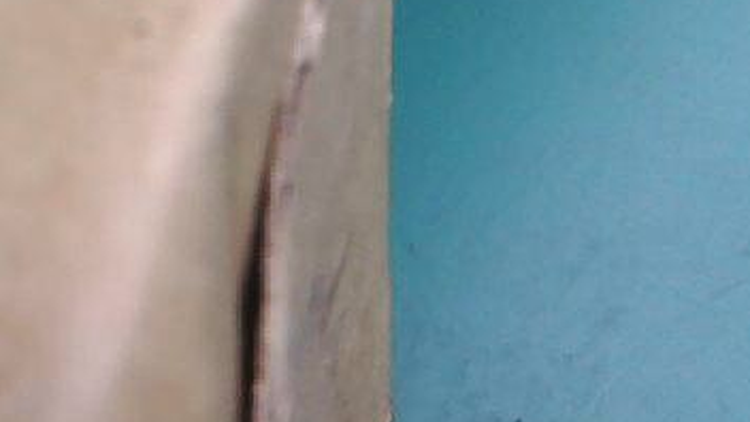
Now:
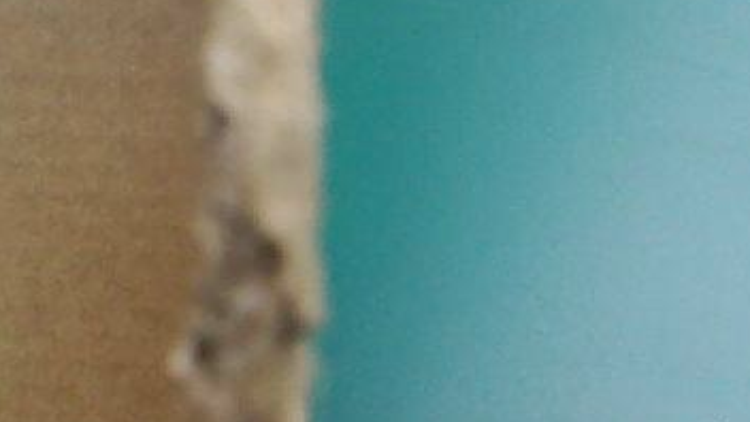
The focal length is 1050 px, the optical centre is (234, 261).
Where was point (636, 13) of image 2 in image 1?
out of view
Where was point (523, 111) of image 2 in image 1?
out of view
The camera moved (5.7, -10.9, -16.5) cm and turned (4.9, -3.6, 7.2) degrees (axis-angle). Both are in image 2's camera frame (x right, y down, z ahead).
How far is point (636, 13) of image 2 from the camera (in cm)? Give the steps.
Match in image 1: out of view, so can't triangulate
Depth: about 49.7 cm
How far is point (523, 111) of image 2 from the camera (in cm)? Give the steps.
Match in image 1: out of view, so can't triangulate
Depth: about 48.9 cm
